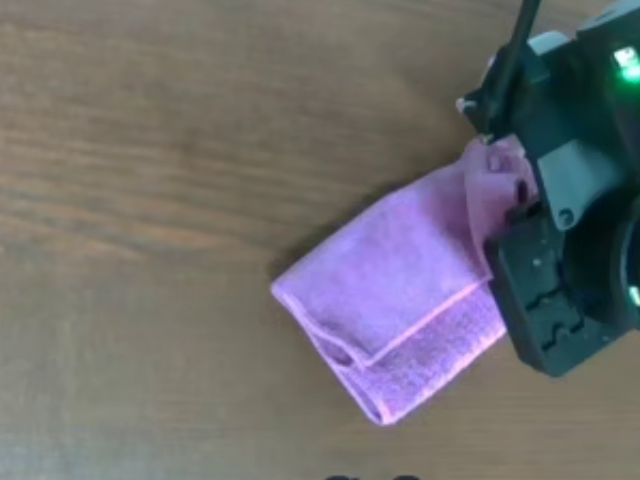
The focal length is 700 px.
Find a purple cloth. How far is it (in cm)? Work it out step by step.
Location: (388, 298)
Edges: (381, 202), (491, 344)
Span in the image = sqrt((491 - 381)^2 + (344 - 202)^2) = 180 px
Real span ≈ 10.4 cm
Distance = focal length * real span / span in the image = 700 * 10.4 / 180 = 40.4 cm
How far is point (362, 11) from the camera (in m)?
0.487
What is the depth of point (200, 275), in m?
0.403
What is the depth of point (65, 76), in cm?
41.5
